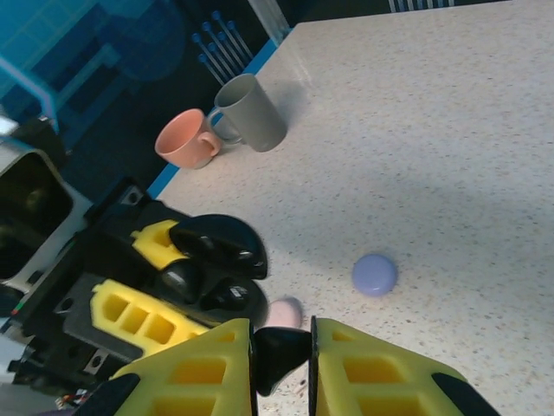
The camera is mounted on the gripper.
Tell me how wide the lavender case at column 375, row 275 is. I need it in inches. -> 1.9 in
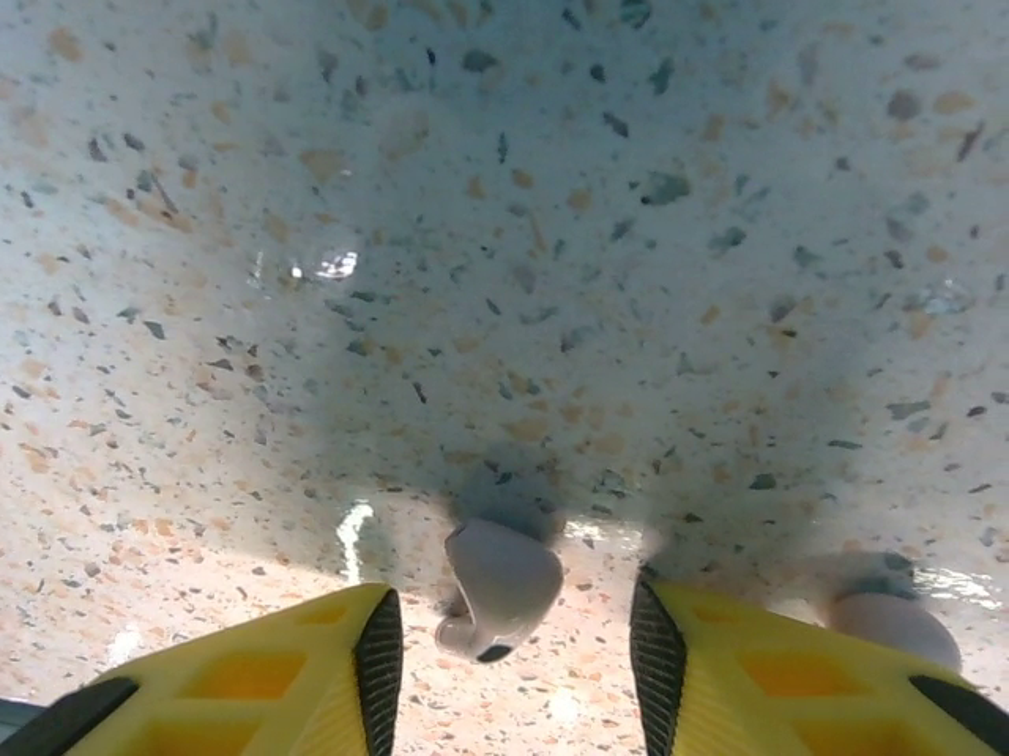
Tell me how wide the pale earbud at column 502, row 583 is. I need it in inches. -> 0.5 in
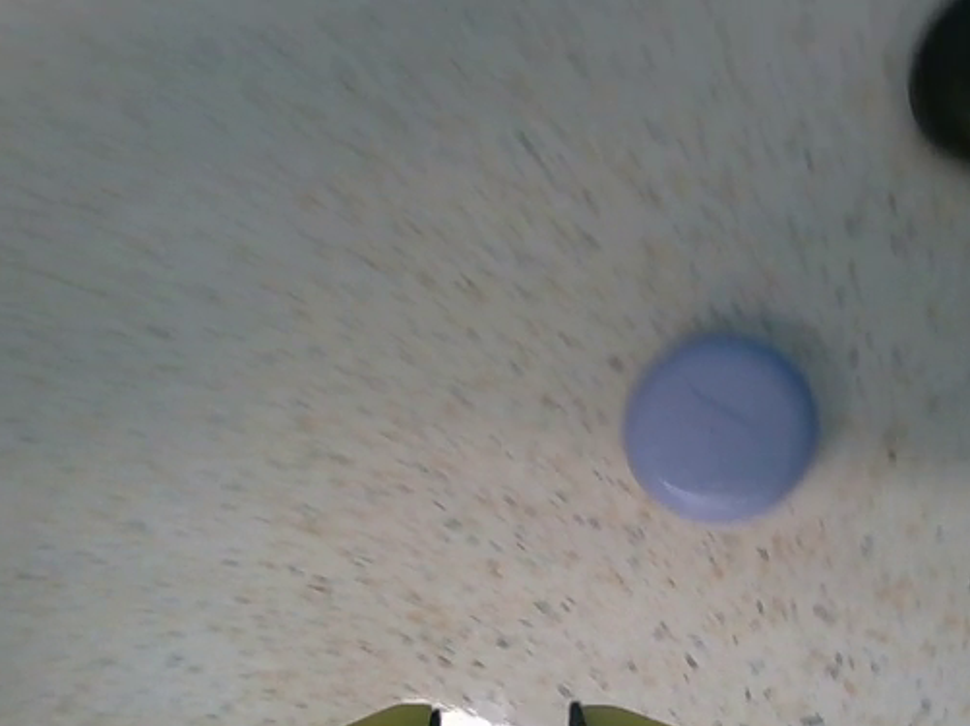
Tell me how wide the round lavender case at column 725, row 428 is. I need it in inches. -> 1.9 in
